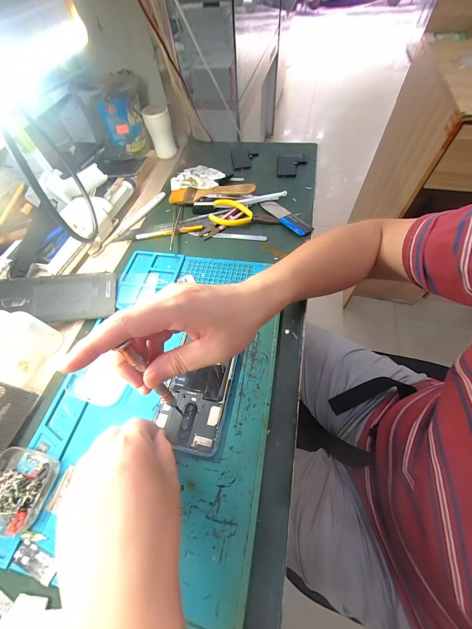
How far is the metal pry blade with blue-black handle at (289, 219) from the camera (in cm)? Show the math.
Opposite edges: (266, 201), (308, 234)
Actual size across the view ≈ 9.4 cm
Apparent size = √((308 - 266)² + (234 - 201)²) = 53 px
Focal length ≈ 230 px
Distance = focal length · actual size / apparent size = 230 · 9.4 / 53 = 40.8 cm
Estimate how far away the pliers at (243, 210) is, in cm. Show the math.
Opposite edges: (213, 203), (277, 219)
Actual size across the view ≈ 11.4 cm
Apparent size = √((277 - 213)² + (219 - 203)²) = 66 px
Distance = focal length · actual size / apparent size = 230 · 11.4 / 66 = 39.7 cm
